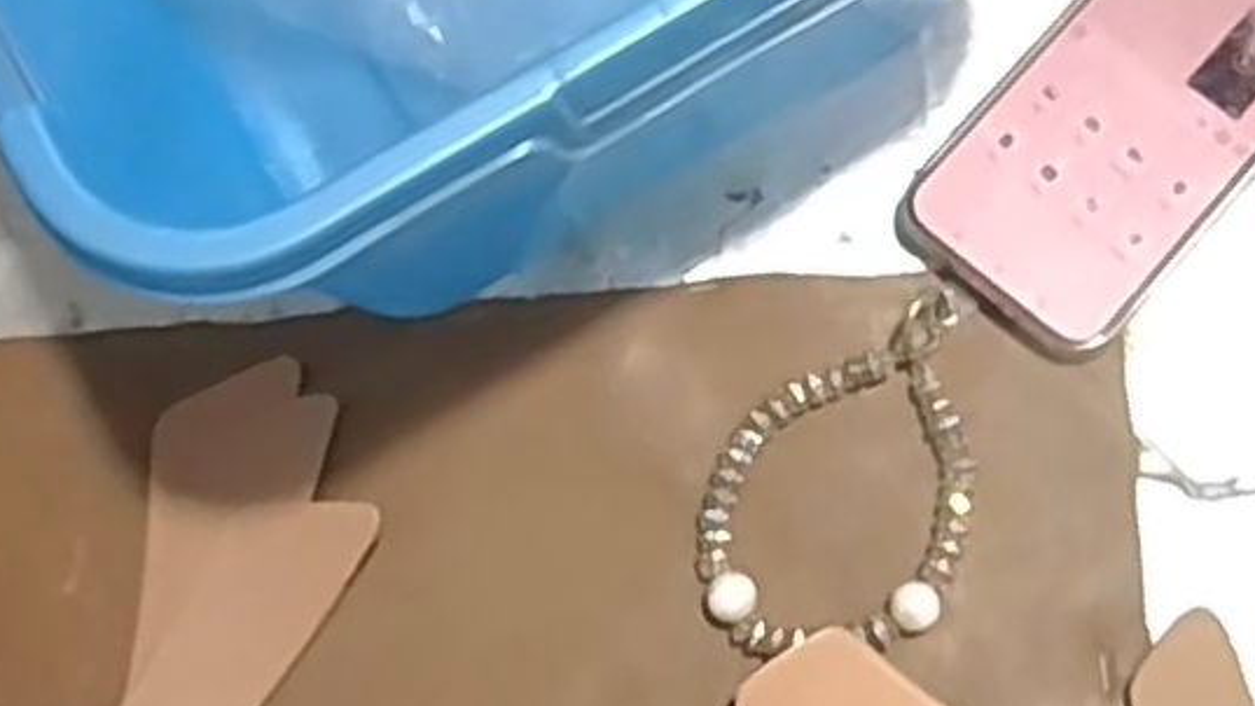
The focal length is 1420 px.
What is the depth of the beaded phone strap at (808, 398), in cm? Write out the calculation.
Edges: (919, 295), (919, 638)
True span ~ 9.7 cm
Span in the image = 638 - 295 = 343 px
Depth = focal length * true span / span in the image = 1420 * 9.7 / 343 = 40.2 cm
